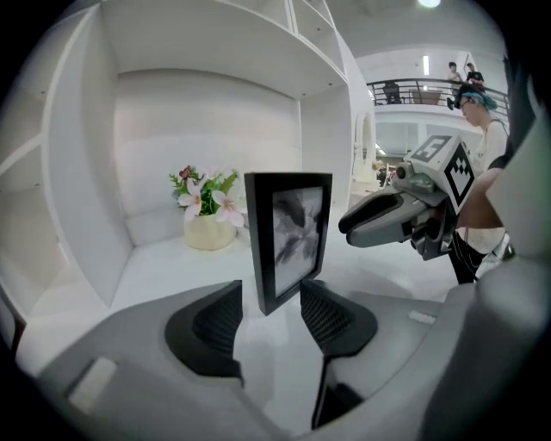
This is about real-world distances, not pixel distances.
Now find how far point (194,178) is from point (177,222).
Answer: 0.175 m
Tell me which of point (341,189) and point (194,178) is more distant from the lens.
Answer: Point (341,189)
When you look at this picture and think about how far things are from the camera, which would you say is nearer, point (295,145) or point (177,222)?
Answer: Point (177,222)
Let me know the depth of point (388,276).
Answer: 0.171 m
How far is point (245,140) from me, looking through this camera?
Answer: 0.413 m
